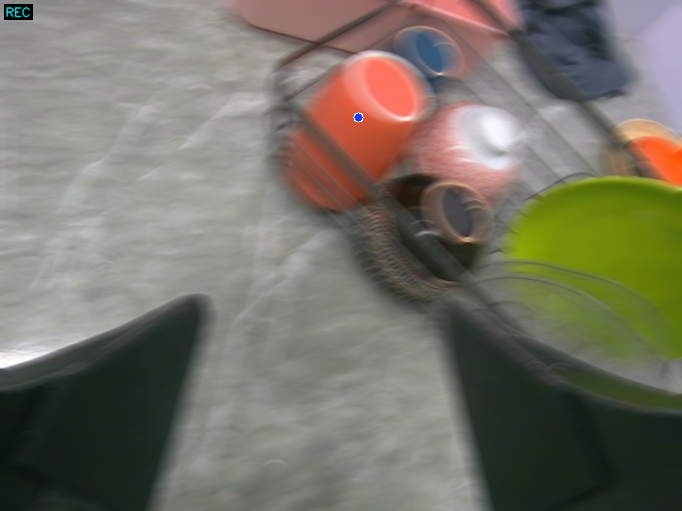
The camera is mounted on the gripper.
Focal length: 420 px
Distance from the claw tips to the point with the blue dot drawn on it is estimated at 6.3 inches.
